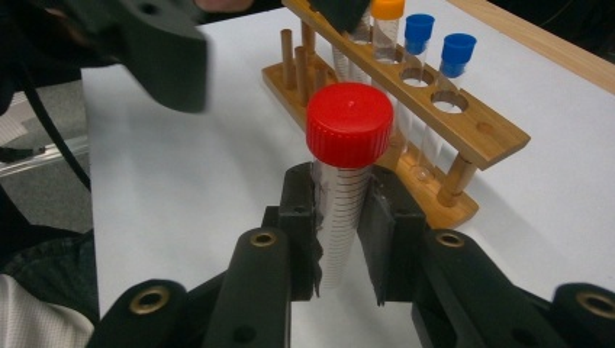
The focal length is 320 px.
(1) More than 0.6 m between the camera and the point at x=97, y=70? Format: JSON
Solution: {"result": false}
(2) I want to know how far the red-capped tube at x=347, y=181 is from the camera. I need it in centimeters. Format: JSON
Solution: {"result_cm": 7.5}
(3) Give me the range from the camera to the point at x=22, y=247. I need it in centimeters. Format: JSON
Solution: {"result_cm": 31.4}
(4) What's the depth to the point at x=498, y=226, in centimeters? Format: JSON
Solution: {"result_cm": 23.4}
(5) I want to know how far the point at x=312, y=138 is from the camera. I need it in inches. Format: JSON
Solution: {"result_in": 2.5}
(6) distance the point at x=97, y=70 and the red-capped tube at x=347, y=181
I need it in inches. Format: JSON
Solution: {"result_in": 16.4}
